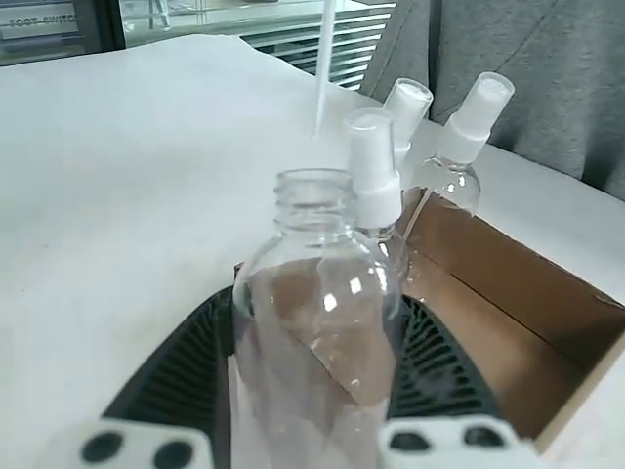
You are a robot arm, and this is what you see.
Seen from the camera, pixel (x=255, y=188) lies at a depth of 379 mm.
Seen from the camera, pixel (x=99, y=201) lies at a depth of 335 mm.
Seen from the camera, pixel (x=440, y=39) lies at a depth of 490 mm.
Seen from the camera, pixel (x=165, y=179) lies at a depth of 370 mm.
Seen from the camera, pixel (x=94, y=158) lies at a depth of 375 mm.
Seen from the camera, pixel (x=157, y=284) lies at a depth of 281 mm.
